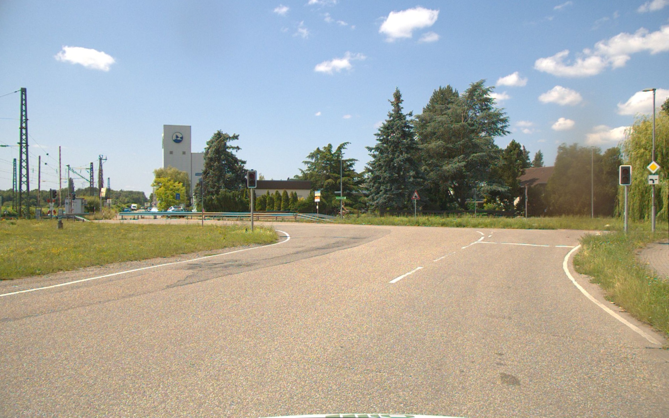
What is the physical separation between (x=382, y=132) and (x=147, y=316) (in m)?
59.9

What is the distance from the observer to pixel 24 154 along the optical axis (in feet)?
159

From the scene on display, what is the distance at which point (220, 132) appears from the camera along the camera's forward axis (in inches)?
2788

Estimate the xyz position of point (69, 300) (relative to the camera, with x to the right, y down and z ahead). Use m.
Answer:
(-4.01, 1.34, 8.34)

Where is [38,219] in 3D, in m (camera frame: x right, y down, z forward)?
(-25.99, 1.14, 48.48)

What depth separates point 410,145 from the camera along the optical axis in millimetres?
66820

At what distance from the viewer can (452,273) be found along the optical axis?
492 inches

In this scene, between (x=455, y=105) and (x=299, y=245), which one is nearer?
(x=299, y=245)

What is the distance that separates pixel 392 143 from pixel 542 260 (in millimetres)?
50753

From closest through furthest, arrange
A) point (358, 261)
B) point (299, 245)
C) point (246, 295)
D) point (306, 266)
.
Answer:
1. point (246, 295)
2. point (306, 266)
3. point (358, 261)
4. point (299, 245)

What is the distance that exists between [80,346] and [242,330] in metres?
1.73

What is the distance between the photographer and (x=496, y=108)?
2728 inches

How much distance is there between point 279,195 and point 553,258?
50519 millimetres

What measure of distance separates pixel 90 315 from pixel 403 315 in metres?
4.23

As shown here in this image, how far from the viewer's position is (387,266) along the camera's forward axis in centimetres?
1355

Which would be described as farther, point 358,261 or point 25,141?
point 25,141

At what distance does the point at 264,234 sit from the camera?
24.3 metres

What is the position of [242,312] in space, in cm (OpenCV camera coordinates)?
(-133, 140, 771)

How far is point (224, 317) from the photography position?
7.41 m

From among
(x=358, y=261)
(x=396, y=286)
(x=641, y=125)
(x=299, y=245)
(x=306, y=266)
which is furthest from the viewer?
(x=641, y=125)

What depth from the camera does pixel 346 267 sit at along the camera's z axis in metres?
13.3

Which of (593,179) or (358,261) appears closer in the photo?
(358,261)

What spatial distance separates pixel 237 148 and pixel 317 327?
212ft
